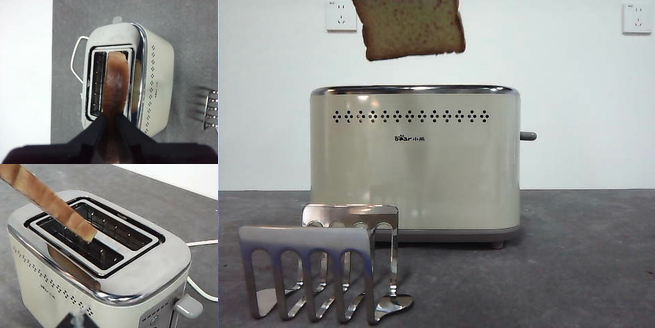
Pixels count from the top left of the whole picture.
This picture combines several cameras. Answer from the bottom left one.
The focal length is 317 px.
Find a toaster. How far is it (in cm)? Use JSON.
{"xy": [82, 295], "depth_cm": 35.0}
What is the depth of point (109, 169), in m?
0.98
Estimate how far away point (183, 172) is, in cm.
85.6
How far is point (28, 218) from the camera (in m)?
0.44
